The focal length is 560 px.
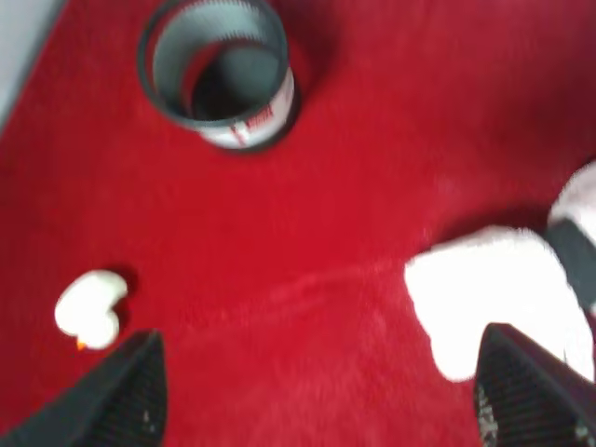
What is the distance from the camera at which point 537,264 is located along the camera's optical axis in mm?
337

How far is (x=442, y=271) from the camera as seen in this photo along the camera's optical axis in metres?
0.347

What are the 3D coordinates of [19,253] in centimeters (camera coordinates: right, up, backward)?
(-21.6, -2.6, -44.3)

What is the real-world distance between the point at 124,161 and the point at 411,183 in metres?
0.217

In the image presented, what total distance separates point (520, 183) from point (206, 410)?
27.8 centimetres

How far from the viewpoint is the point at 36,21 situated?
442mm

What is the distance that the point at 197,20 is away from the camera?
363mm

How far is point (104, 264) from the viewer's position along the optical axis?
43.4cm

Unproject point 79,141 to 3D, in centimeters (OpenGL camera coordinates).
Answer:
(-16.8, 6.1, -44.0)

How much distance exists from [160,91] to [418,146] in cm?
18.4

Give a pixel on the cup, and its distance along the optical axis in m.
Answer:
(220, 74), 0.414 m

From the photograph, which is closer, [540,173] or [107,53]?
[540,173]

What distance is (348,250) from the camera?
1.355 ft

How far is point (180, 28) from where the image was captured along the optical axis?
1.181 feet

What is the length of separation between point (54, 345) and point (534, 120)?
38.9 cm

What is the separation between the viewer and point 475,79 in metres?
0.407
